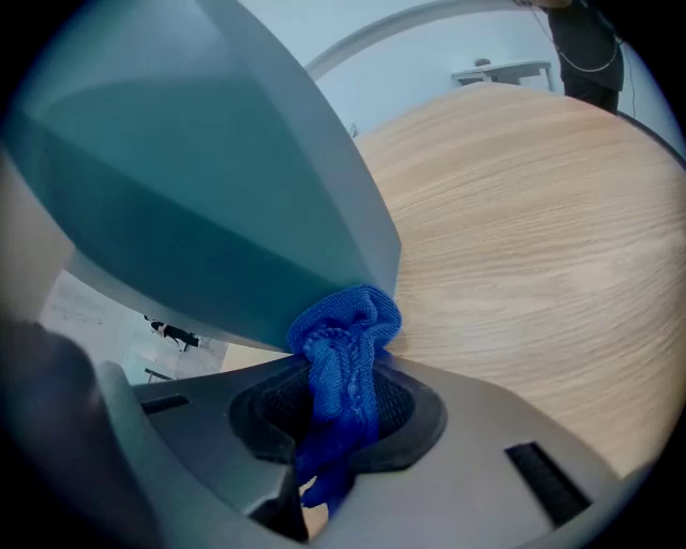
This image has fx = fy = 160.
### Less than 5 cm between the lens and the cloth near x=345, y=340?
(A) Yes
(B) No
(B)

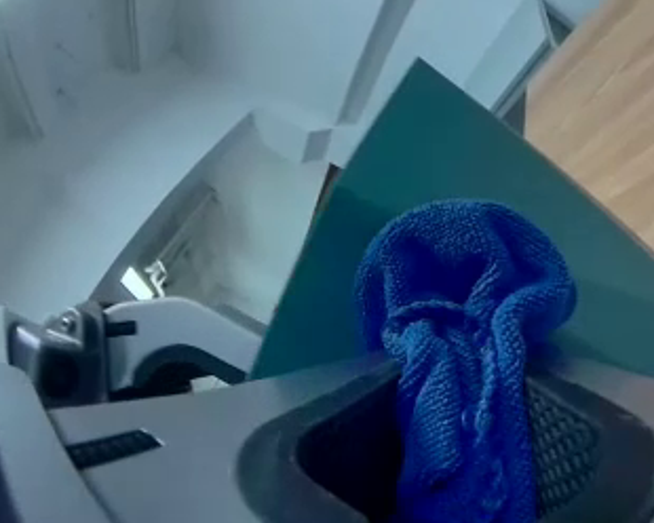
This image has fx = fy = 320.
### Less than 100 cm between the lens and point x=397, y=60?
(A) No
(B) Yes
(A)

